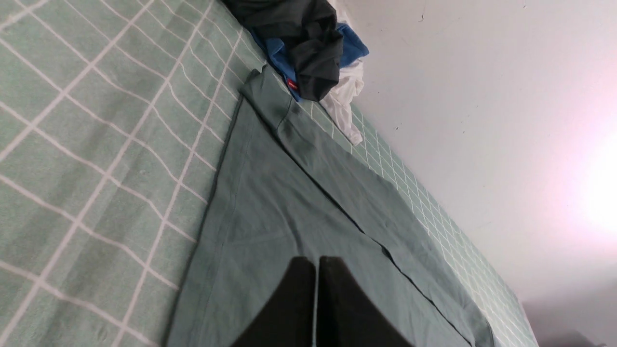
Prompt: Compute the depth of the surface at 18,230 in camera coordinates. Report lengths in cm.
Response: 21.0 centimeters

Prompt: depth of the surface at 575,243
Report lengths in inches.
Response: 40.3 inches

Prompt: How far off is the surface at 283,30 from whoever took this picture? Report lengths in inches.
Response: 22.4 inches

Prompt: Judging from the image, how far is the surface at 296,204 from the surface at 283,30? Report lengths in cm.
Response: 25.5 centimeters

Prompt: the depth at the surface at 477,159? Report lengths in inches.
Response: 35.2 inches

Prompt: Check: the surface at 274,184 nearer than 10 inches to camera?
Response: no

